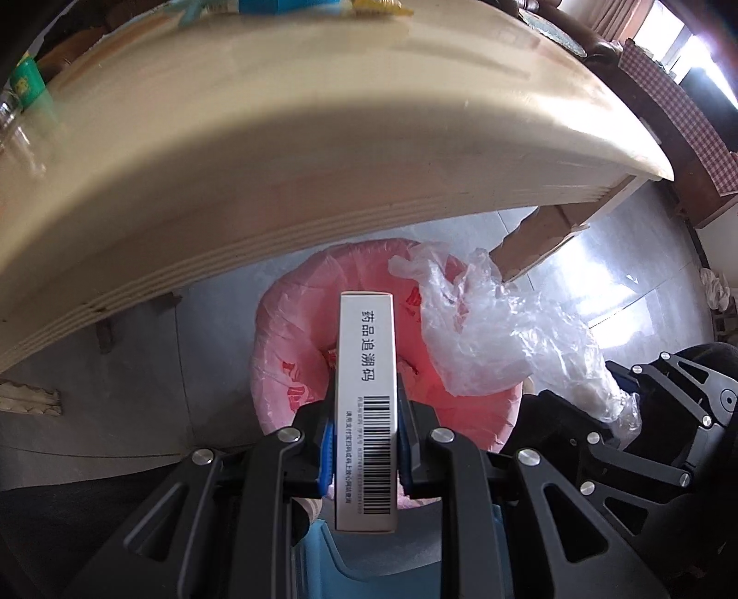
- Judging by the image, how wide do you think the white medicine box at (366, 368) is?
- 2.0 centimetres
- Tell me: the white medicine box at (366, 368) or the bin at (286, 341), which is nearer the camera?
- The white medicine box
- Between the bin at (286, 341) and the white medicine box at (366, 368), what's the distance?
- 19.1 centimetres
